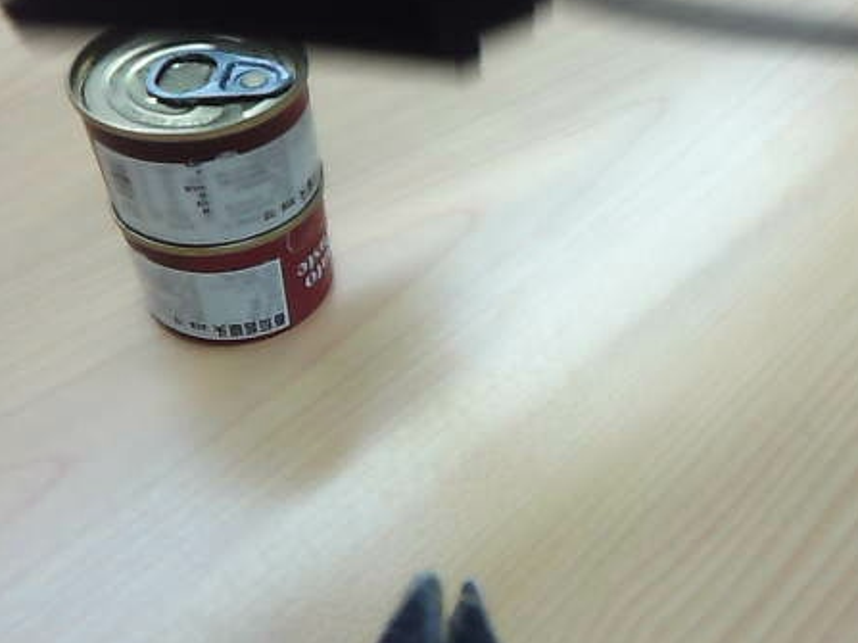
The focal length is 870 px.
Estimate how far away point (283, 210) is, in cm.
22.9
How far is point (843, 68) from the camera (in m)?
0.386
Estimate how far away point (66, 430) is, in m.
0.230
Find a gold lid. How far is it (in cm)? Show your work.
Pixel: (139, 85)
Edge pixels: (70, 87), (302, 87)
Apparent size = 302 - 70 = 232 px
Actual size: about 5.5 cm
Distance from the camera = focal length * actual size / apparent size = 870 * 5.5 / 232 = 20.6 cm
